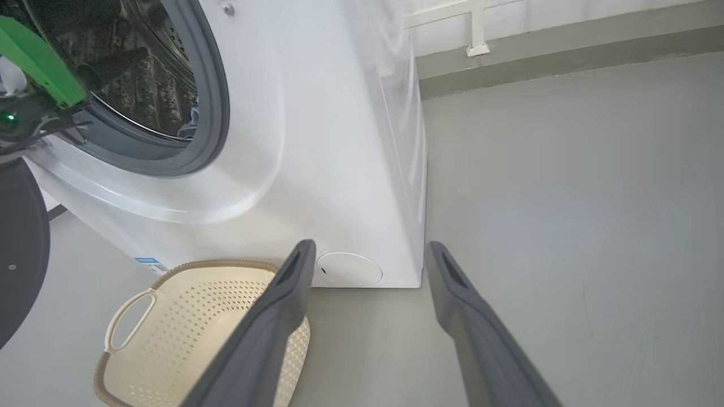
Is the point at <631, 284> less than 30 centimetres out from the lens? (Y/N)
N
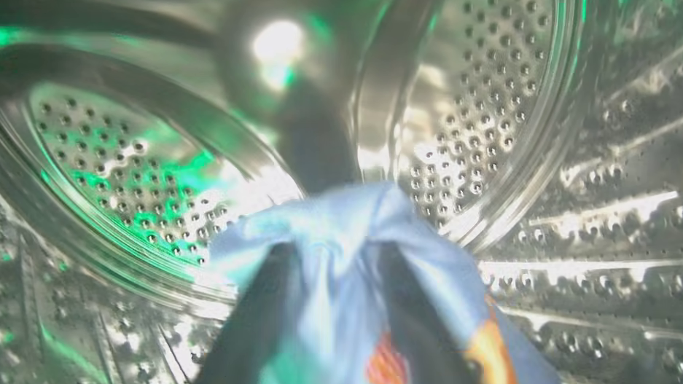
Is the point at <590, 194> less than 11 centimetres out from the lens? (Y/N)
N
